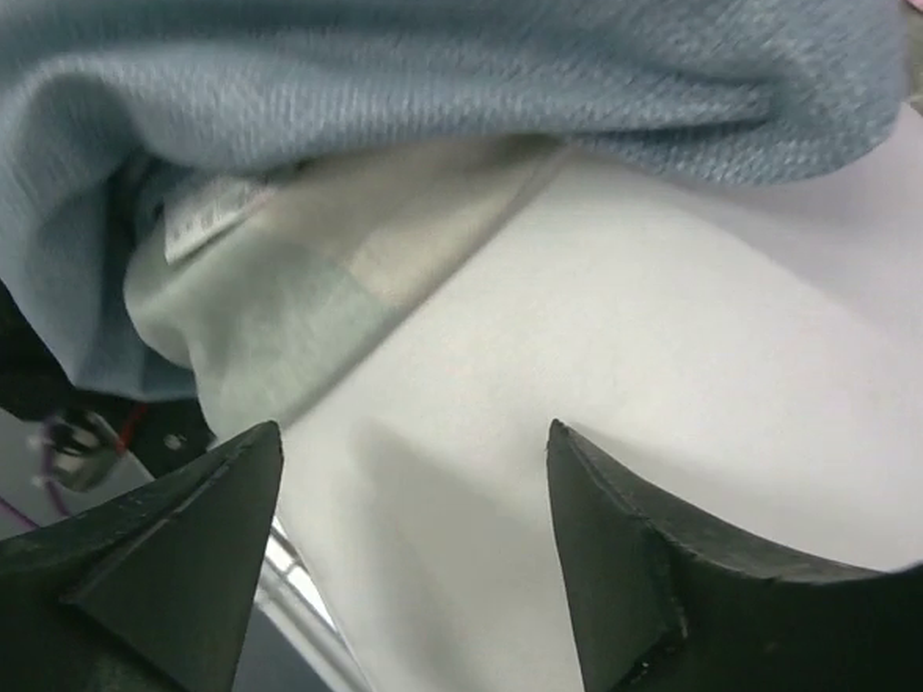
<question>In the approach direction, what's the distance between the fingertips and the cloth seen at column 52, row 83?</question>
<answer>5.4 cm.</answer>
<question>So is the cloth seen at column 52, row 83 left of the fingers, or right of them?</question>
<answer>Left.</answer>
